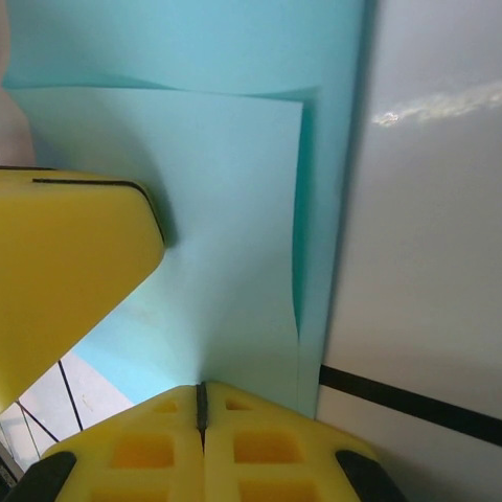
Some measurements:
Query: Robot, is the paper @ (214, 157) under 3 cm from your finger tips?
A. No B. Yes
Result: A
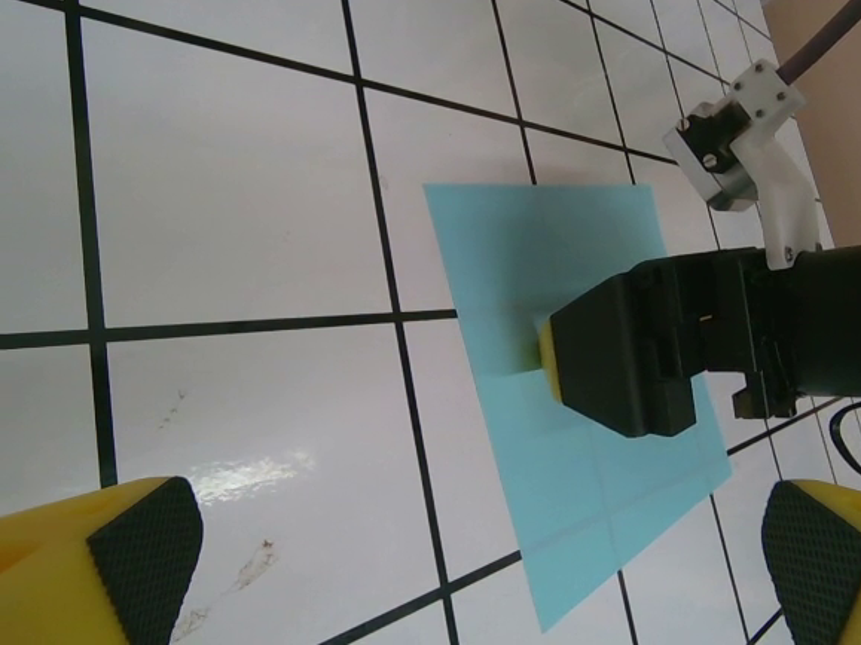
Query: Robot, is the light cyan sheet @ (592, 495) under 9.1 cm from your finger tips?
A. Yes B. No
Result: B
